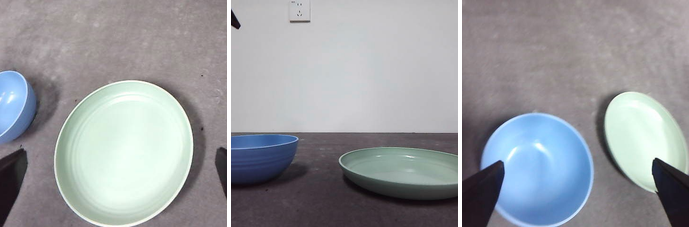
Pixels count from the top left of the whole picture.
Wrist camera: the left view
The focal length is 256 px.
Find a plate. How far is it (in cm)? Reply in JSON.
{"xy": [123, 153], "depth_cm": 35.9}
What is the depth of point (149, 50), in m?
0.432
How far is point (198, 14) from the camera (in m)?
0.427
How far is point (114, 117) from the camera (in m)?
0.388
